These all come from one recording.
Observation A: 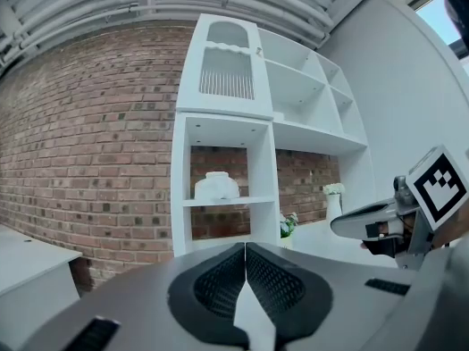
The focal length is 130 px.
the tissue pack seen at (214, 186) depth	33 cm
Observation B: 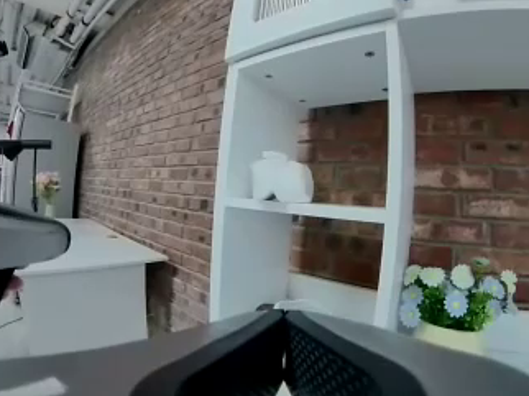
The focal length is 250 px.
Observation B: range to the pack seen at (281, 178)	33 cm
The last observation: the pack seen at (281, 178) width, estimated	8 cm
